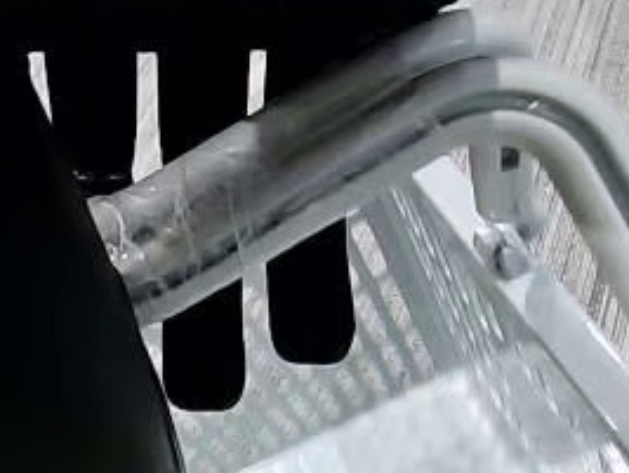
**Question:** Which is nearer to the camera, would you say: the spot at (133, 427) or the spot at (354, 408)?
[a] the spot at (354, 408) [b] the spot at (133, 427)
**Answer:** b

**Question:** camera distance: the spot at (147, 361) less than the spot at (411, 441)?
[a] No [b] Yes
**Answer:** b

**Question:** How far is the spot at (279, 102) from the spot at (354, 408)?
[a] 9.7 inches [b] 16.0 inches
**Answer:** b

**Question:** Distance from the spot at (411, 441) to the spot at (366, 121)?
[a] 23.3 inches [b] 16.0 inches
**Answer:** b

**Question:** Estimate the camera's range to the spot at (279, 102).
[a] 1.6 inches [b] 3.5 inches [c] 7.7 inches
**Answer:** b

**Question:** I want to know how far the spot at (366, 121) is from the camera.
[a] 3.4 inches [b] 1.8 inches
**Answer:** a

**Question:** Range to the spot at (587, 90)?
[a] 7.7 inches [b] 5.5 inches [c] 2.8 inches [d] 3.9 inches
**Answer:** d

